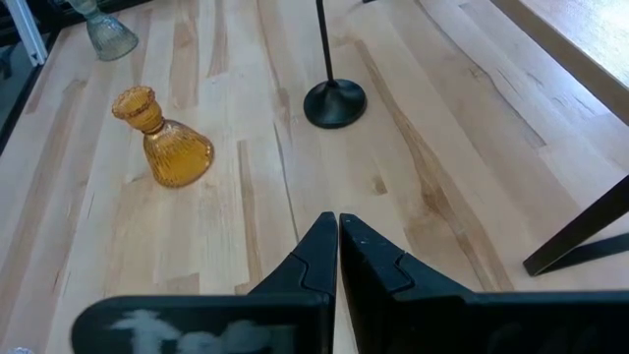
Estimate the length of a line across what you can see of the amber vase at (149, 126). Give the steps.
Physical size ≈ 10.1 cm
Endpoints: (119, 96), (199, 176)
Size in pixels = sqrt((199 - 119)^2 + (176 - 96)^2) = 113 px
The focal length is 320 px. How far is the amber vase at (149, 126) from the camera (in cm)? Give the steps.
Distance from the camera = focal length * physical size / size in pixels = 320 * 10.1 / 113 = 28.6 cm
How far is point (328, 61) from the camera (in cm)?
30.3
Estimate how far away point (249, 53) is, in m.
0.435
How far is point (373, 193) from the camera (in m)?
0.283
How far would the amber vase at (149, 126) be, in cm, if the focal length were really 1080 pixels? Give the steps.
Distance from the camera = focal length * physical size / size in pixels = 1080 * 10.1 / 113 = 96.5 cm
